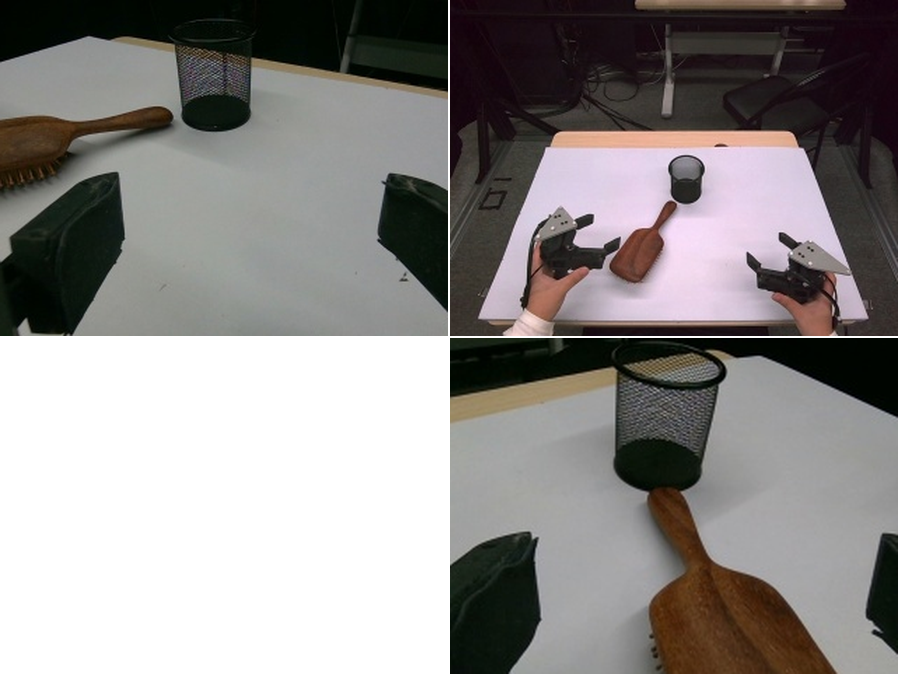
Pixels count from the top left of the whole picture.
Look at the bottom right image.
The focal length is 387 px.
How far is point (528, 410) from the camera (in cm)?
41.3
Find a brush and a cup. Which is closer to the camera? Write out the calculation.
Brush: at (748, 666), depth ≈ 18.2 cm
Cup: at (668, 413), depth ≈ 28.9 cm
Comparison: 18.2 < 28.9
Closer to the camera: brush
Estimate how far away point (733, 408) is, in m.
0.481
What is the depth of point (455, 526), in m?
0.280
